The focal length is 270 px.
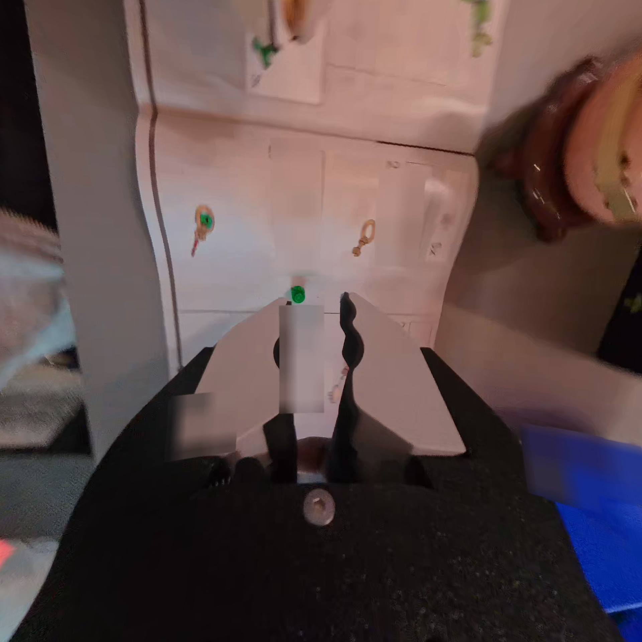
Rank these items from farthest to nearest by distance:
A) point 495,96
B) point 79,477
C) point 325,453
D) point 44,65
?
point 79,477 > point 325,453 > point 495,96 > point 44,65

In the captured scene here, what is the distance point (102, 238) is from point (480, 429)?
181 millimetres

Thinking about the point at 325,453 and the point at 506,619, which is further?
the point at 325,453

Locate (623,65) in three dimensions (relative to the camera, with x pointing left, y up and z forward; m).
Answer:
(-0.124, 0.105, 0.110)

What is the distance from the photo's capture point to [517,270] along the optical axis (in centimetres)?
18.8

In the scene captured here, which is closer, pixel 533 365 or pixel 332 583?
pixel 332 583

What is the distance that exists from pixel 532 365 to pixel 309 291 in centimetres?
19.2

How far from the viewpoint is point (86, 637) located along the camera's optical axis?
0.036 metres

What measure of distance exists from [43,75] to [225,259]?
10.3 cm

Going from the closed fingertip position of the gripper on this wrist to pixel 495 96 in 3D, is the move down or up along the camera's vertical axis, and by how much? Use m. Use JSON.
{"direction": "up", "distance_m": 0.115}

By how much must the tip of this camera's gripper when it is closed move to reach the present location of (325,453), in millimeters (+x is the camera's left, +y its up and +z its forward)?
(-5, -109, 57)

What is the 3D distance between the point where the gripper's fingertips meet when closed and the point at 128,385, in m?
0.127

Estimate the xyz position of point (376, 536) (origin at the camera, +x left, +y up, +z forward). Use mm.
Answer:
(-9, -37, 46)

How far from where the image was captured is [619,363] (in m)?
0.208

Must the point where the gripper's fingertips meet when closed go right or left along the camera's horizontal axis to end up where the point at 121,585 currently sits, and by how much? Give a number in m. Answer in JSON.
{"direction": "left", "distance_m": 0.028}

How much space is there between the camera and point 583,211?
15.1 centimetres

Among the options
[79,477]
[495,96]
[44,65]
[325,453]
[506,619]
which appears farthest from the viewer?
[79,477]

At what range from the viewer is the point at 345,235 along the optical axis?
0.159 metres

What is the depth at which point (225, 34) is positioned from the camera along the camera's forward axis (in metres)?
0.121

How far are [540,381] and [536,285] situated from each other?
85 millimetres

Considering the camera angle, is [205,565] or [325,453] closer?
[205,565]

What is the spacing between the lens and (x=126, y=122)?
12.6 centimetres

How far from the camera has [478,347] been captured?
20.2 cm

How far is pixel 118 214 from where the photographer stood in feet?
0.446

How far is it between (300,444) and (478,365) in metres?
0.148

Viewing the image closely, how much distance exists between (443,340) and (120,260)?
20.7cm

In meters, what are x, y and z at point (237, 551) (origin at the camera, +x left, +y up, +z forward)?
(0.014, -0.037, 0.044)
